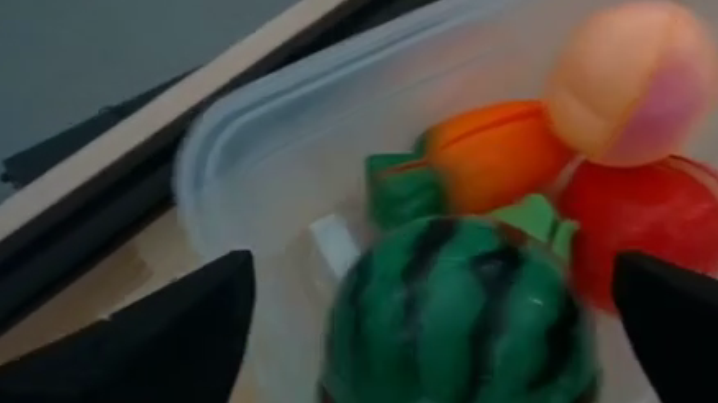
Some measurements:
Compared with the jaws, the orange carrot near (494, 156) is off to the right.
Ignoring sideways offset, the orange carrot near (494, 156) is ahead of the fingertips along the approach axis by 7.2 cm.
